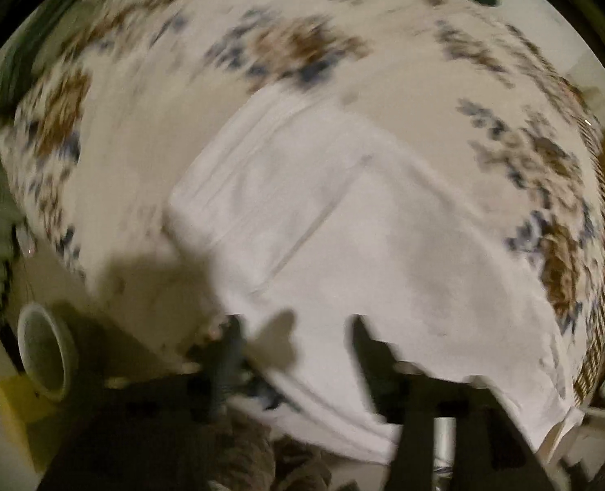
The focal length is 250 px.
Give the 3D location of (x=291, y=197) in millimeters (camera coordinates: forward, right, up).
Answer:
(196, -8, 38)

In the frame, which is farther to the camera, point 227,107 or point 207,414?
point 227,107

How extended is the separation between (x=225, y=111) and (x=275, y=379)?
0.778 ft

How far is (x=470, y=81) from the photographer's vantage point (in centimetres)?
25.2

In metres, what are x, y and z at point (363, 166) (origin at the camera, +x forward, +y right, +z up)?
(0.203, 0.053, 0.068)

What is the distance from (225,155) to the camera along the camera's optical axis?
194mm

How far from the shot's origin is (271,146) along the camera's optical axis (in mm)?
199

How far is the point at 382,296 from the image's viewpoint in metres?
0.19

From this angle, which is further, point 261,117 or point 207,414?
point 261,117

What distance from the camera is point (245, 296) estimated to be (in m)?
0.18

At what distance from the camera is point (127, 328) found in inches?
7.19

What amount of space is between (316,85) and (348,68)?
5.1 cm

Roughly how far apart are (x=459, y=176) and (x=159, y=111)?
309mm

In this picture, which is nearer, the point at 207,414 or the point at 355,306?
the point at 207,414

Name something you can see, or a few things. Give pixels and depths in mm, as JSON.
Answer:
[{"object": "bed", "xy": [138, 149], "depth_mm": 195}, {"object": "pants", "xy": [334, 239], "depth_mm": 194}, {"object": "floral bedspread", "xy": [293, 47], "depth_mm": 222}]

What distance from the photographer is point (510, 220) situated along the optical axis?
208mm

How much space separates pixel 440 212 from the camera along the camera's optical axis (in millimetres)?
201

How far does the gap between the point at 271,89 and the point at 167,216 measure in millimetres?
151
